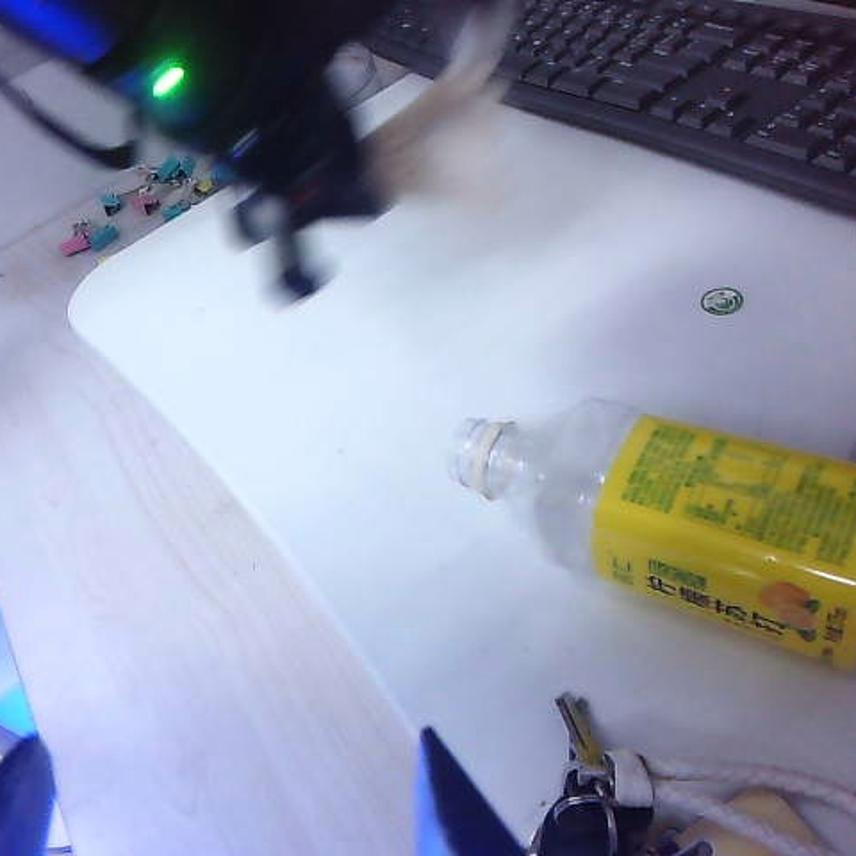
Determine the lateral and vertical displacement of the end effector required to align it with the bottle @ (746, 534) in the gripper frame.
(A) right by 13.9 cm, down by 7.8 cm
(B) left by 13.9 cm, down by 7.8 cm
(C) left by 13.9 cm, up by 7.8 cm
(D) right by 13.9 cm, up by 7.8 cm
A
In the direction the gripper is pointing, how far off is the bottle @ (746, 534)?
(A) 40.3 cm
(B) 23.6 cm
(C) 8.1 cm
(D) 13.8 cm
D
